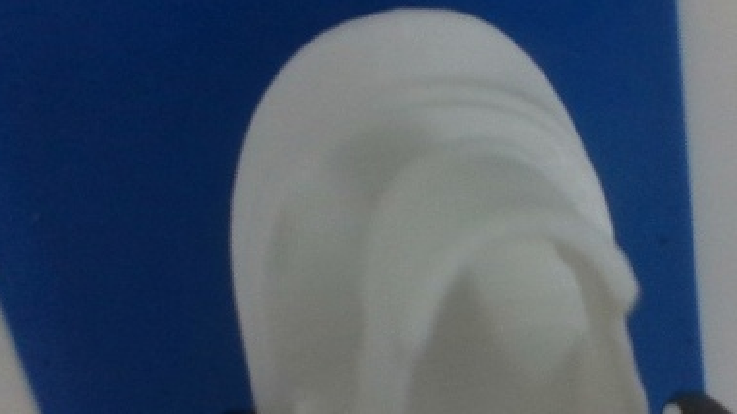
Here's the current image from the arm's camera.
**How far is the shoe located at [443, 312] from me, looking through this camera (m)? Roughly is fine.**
0.12 metres

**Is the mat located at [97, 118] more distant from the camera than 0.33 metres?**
No

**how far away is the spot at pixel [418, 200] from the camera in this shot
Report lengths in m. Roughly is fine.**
0.12 metres

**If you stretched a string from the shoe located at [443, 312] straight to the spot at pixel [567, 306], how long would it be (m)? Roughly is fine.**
0.02 metres

